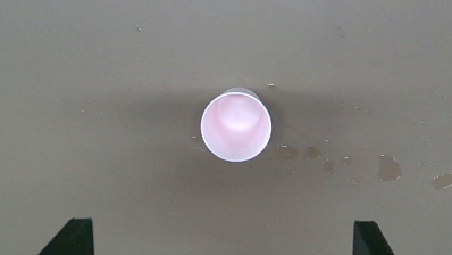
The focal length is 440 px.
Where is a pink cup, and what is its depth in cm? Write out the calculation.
Position in the image: (235, 126)
Edges: (205, 144), (266, 108)
Size in the image = sqrt((266 - 205)**2 + (144 - 108)**2) = 71 px
Actual size ~ 8.7 cm
Distance = focal length * actual size / size in the image = 440 * 8.7 / 71 = 53.9 cm
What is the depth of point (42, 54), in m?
0.55
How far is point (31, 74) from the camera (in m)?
0.55
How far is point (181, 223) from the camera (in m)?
0.58
